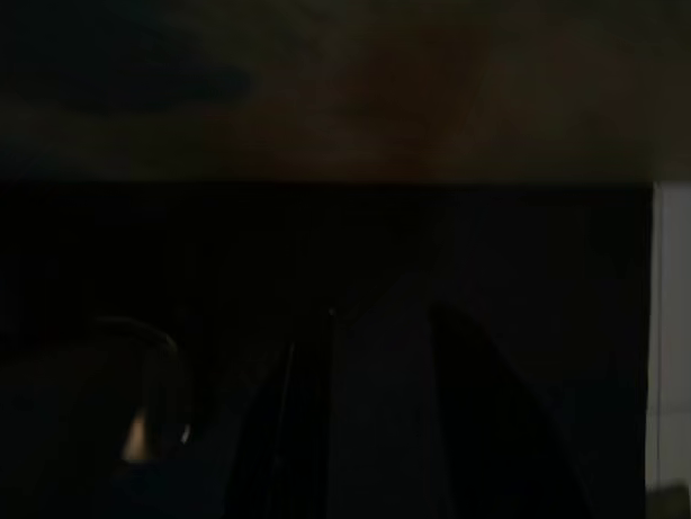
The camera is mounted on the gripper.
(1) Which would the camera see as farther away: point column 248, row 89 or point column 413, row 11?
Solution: Point column 248, row 89
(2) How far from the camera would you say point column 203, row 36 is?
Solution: Roughly 0.199 m
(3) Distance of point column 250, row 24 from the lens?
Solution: Roughly 0.189 m
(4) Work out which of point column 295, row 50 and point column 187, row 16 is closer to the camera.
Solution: Point column 187, row 16
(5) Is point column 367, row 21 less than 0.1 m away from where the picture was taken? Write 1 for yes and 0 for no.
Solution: 0
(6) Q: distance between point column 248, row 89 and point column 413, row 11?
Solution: Roughly 0.108 m
